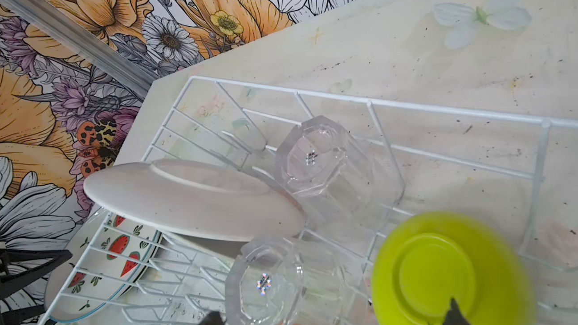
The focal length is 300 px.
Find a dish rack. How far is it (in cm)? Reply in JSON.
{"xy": [531, 173], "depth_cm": 25.3}
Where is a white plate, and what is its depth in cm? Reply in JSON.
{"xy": [195, 199], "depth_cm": 23.4}
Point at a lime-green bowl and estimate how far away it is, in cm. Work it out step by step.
Position in the image: (445, 258)
Edges: (374, 310), (528, 277)
Size in pixels = √((528 − 374)² + (310 − 277)²) = 157 px
Real size ≈ 9.9 cm
Depth = focal length × real size ÷ size in pixels = 300 × 9.9 ÷ 157 = 18.9 cm
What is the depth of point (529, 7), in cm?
32.5
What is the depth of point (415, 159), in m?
0.32
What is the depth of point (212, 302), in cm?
37.2
